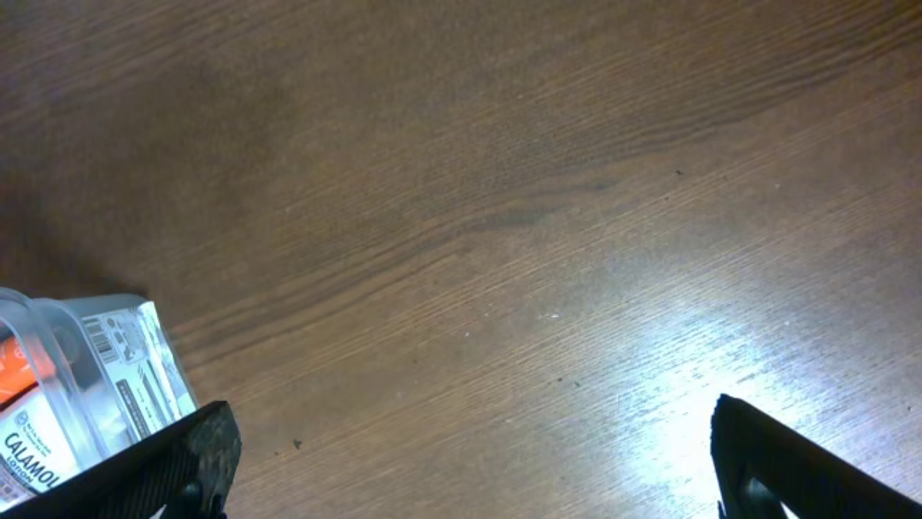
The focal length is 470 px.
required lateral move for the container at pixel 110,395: left
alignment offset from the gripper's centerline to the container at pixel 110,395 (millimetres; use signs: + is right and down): (-154, 69)
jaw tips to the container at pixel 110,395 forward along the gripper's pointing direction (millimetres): 88
